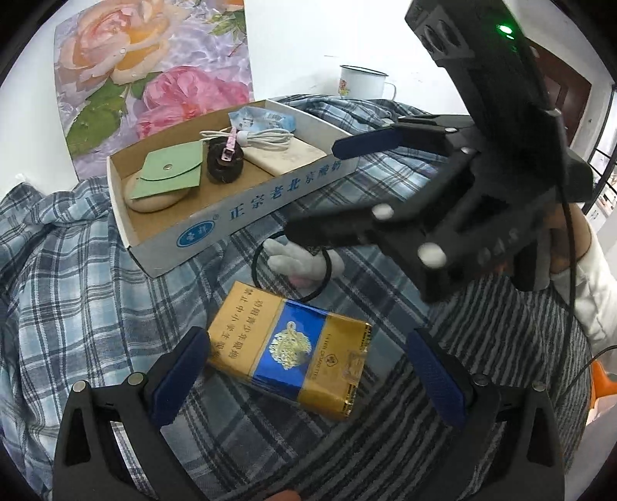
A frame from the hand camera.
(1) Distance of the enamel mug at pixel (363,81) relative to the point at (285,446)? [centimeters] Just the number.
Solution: 54.7
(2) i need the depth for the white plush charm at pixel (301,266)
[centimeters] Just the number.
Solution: 14.6
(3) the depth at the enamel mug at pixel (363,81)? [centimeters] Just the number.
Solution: 36.8
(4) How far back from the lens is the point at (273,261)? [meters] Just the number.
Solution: 0.138
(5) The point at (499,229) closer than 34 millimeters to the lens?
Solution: No
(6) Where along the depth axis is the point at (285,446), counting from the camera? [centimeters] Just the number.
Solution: 9.9
